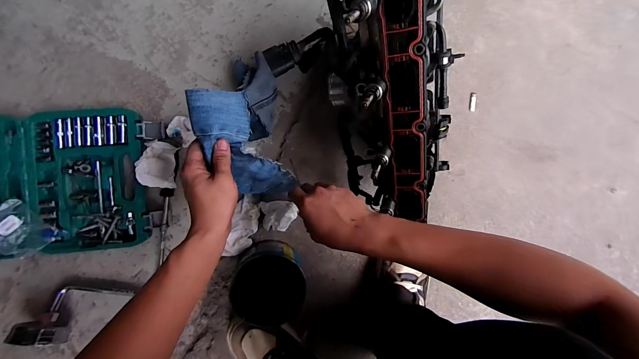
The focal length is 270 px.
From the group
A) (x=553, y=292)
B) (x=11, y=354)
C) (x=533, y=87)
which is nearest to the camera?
(x=553, y=292)

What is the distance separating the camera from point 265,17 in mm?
538

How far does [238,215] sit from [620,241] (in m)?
0.956

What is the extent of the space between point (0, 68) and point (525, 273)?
84.3 cm

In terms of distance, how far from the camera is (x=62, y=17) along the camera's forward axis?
0.508 metres

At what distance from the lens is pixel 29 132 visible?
0.484 meters

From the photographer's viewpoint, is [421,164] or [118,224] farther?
[118,224]

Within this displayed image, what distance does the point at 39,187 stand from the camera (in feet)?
1.575

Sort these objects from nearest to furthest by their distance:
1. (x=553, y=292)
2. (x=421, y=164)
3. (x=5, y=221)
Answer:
(x=553, y=292)
(x=421, y=164)
(x=5, y=221)

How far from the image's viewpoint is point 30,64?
19.74 inches

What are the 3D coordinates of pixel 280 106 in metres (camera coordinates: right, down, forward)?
(-0.076, -0.140, 0.530)

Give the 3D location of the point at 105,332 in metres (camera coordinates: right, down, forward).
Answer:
(-0.214, 0.153, 0.276)

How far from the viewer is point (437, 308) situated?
24.00 inches

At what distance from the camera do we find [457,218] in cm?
60.3

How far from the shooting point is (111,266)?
519 millimetres

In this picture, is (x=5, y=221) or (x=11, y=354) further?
(x=11, y=354)

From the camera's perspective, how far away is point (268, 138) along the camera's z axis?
20.83 inches

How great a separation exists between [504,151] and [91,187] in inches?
32.99

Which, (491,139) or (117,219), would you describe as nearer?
(117,219)

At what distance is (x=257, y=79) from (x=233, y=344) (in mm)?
466

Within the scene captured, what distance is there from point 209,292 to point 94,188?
0.282 metres

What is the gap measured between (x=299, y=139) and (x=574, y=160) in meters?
0.646

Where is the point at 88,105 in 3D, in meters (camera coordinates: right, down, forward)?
(-0.430, -0.137, 0.510)
